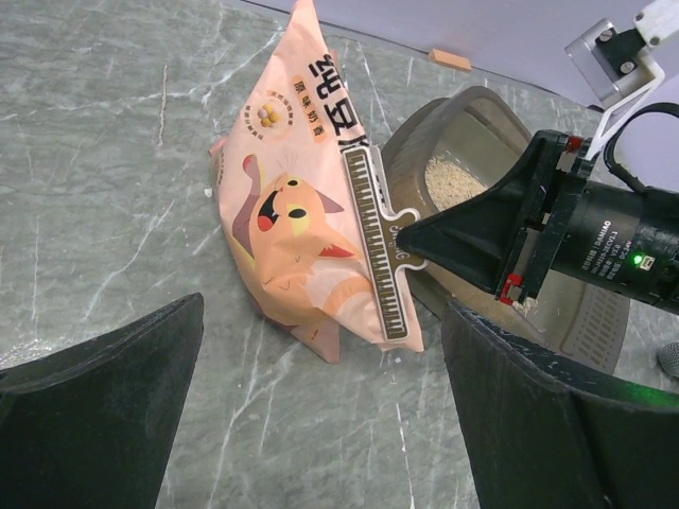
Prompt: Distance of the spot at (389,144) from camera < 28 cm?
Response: No

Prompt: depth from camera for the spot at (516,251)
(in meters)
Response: Around 0.242 m

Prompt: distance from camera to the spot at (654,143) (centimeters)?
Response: Around 78.5 cm

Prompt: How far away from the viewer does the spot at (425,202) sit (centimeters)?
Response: Around 37.3 cm

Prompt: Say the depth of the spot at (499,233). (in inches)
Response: Around 10.2 in

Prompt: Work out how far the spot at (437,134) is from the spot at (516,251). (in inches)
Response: Around 8.3 in

